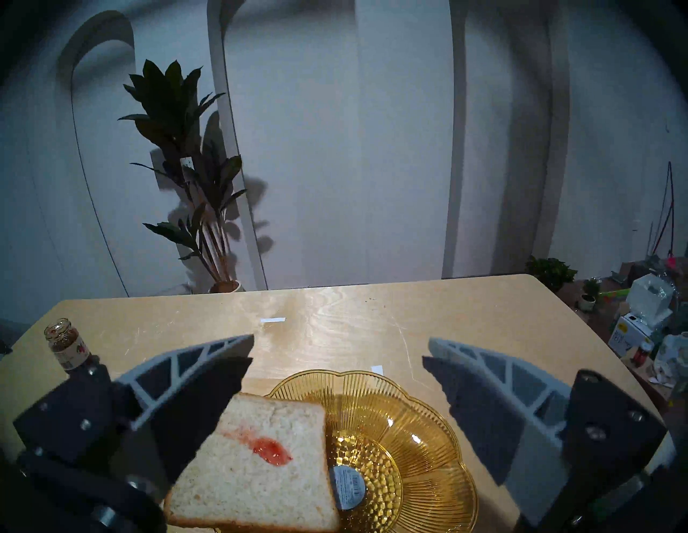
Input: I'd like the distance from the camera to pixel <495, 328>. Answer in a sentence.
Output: In camera coordinates, pixel <495, 328> has a depth of 0.39 m.
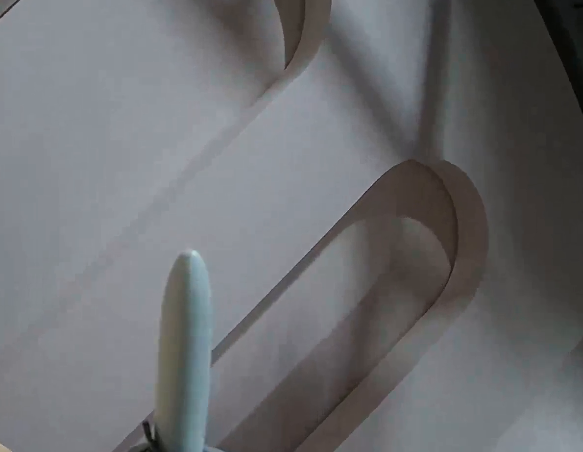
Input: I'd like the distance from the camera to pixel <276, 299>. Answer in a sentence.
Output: In camera coordinates, pixel <276, 299> has a depth of 2.03 m.
